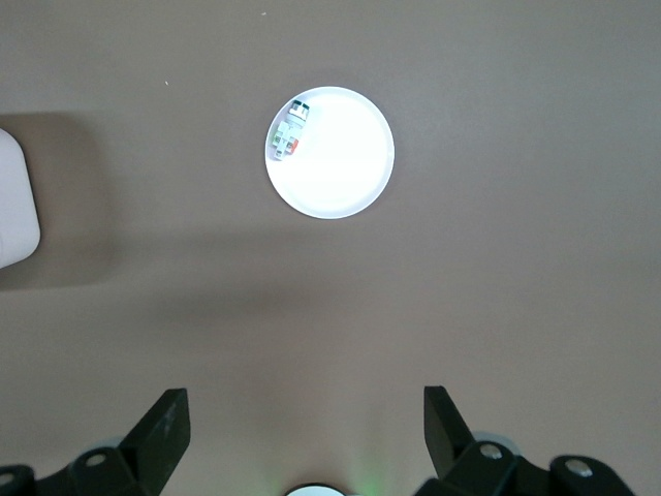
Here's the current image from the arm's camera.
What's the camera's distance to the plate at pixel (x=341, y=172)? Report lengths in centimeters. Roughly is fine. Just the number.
59
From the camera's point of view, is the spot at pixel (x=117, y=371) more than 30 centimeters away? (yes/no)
yes
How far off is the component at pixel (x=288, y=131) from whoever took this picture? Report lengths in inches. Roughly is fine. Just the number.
21
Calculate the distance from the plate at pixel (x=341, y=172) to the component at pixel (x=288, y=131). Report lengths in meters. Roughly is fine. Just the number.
0.10
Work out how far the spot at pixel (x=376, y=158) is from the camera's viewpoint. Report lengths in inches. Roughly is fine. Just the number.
23
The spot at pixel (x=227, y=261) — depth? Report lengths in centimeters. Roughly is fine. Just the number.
62
